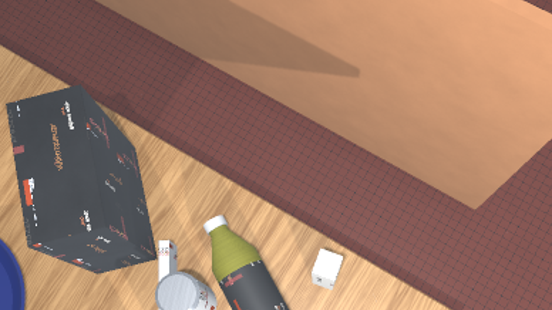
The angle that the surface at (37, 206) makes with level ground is 0°.
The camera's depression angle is 72°.
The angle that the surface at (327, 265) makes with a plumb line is 90°.
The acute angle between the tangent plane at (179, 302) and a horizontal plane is 0°.
